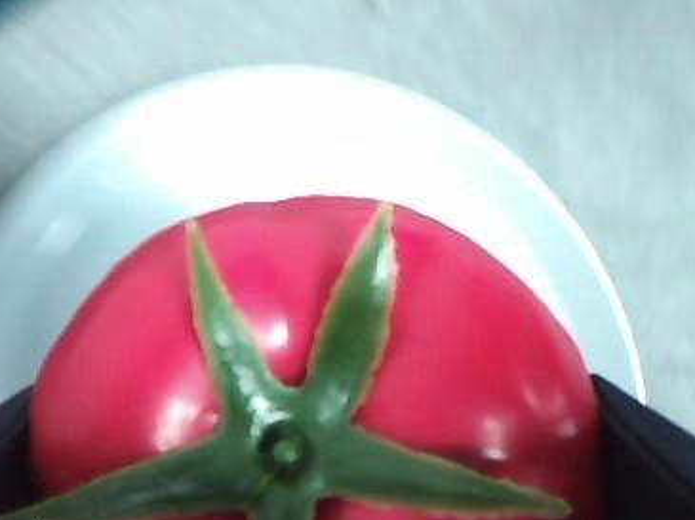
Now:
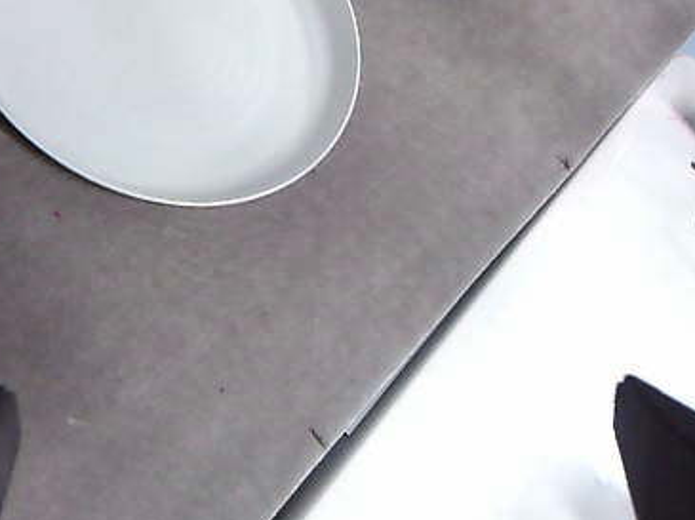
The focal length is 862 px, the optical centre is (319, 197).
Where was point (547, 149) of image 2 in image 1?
out of view
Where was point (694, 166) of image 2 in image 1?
out of view
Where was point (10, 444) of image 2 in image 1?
on the gripper
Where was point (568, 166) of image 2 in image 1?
out of view
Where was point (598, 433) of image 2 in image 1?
out of view
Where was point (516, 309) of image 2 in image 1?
out of view
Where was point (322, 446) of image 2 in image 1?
out of view
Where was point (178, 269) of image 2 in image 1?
out of view
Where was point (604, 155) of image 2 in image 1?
out of view
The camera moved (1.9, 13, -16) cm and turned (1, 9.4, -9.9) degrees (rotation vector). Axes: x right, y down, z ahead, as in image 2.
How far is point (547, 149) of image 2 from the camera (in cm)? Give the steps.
Match in image 1: out of view, so can't triangulate
Depth by eye ~ 48.3 cm
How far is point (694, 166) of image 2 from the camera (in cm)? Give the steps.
Match in image 1: out of view, so can't triangulate
Depth by eye ~ 53.7 cm
